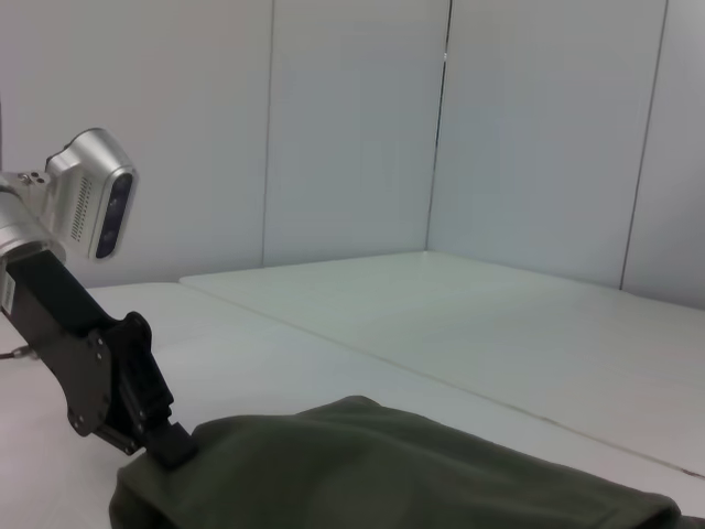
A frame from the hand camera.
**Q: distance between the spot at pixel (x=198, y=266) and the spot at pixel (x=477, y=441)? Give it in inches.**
approximately 26.1 in

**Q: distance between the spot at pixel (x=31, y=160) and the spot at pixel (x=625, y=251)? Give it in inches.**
approximately 34.7 in

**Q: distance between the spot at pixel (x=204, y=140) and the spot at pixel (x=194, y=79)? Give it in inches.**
approximately 3.4 in

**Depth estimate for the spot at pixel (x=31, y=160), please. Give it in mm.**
approximately 832 mm

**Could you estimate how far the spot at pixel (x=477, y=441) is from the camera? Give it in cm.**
approximately 46.5 cm

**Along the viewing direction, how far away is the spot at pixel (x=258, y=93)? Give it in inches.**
approximately 40.9 in

